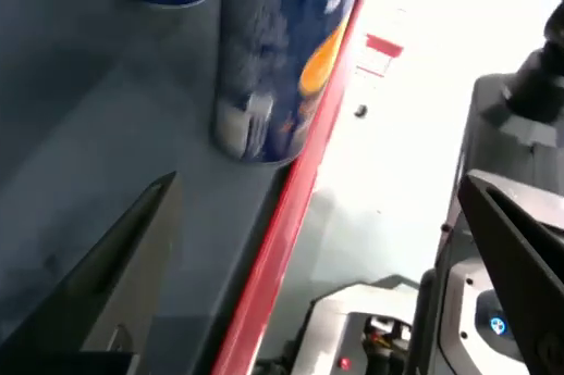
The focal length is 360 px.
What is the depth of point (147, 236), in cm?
9.3
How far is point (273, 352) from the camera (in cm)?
103.5
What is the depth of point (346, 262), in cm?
123.0
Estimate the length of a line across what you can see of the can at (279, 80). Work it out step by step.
Real size ≈ 5.9 cm
Edges: (218, 76), (325, 83)
Apparent size = √((325 − 218)² + (83 − 76)²) = 107 px
